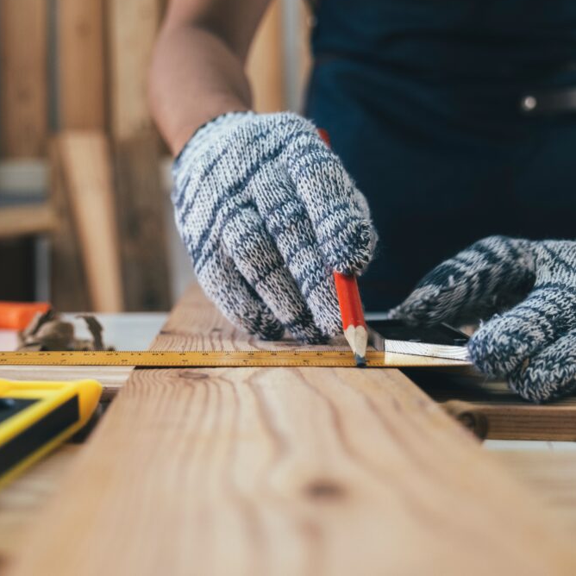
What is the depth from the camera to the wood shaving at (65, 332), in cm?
60.9
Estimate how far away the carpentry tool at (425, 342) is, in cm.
53.0
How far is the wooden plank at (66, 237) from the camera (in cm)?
151.0
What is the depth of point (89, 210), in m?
1.511
